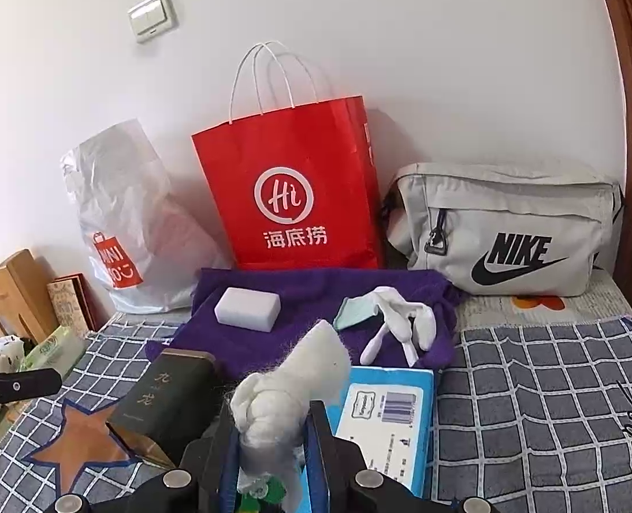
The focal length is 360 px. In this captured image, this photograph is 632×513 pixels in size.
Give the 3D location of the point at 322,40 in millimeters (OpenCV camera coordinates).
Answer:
(21, -347, 491)

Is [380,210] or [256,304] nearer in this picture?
[256,304]

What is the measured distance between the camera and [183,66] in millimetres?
541

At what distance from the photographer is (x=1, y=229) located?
2.733 ft

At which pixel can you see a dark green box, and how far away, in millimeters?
(167, 400), 302 millimeters

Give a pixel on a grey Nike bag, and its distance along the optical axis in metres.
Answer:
(503,228), 0.422 metres

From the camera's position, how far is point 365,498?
6.3 cm

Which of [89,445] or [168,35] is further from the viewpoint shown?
[168,35]

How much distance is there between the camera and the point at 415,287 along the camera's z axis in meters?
0.474

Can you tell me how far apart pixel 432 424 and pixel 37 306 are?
3.480ft

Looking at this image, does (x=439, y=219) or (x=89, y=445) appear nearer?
(x=89, y=445)

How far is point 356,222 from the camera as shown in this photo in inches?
19.40

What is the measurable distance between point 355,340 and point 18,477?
0.486 metres

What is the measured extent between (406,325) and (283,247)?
241 millimetres

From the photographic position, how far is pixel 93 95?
1.934 ft

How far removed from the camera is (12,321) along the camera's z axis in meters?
0.930

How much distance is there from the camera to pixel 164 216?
0.510m

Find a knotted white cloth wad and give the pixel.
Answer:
(289, 390)

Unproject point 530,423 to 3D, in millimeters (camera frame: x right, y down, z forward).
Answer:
(208, 144, 264)

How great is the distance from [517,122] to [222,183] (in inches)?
18.79
